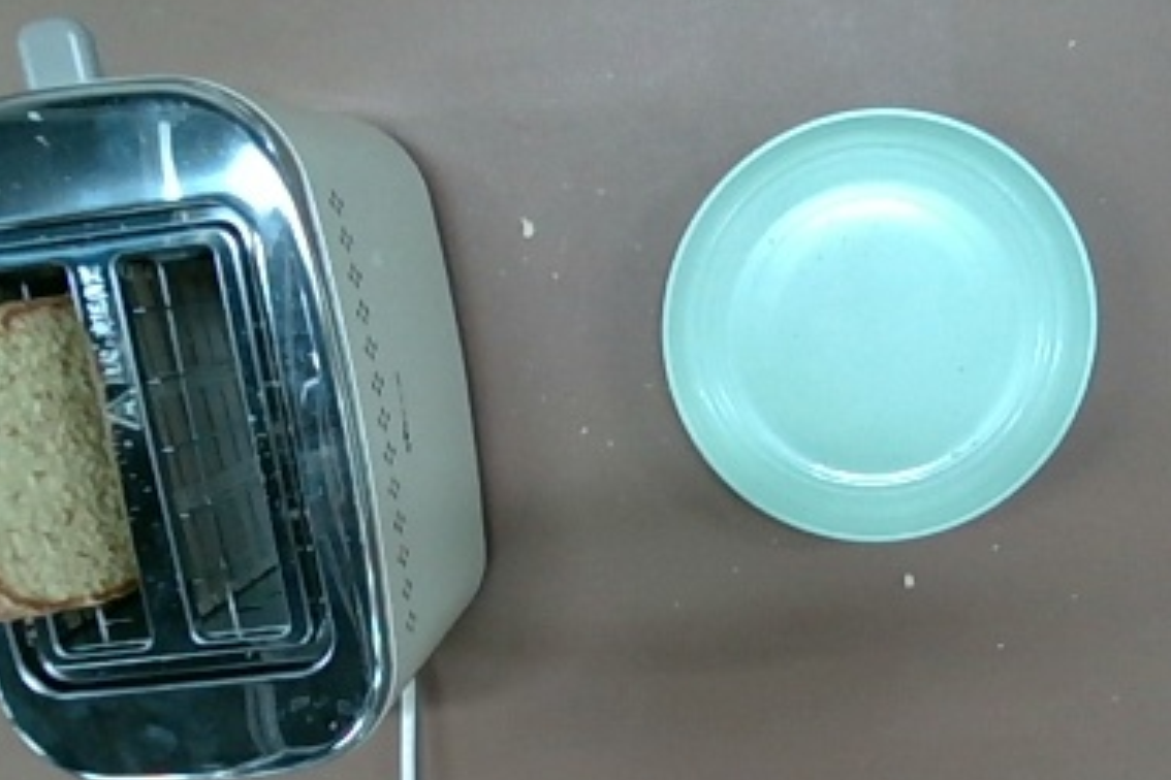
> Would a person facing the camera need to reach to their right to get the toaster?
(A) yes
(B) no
A
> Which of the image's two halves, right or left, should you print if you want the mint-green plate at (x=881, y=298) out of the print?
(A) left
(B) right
A
